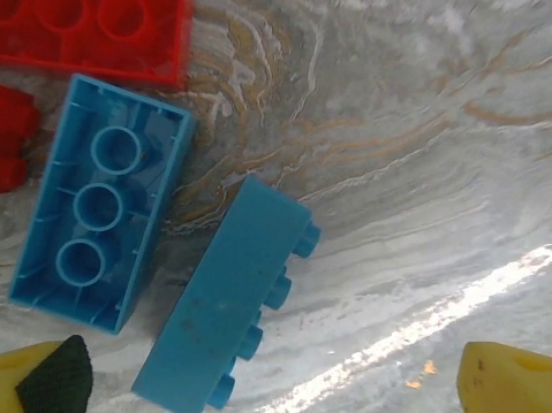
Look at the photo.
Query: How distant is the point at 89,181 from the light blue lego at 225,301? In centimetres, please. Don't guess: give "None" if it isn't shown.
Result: 5.7
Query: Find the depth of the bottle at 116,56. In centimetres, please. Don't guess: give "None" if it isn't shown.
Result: None
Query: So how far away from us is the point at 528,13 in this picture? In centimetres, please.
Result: 14.3
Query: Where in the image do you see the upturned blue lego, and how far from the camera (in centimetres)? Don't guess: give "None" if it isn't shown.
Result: 103,203, 12.5 cm
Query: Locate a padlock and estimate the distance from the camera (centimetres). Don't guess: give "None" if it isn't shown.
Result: None
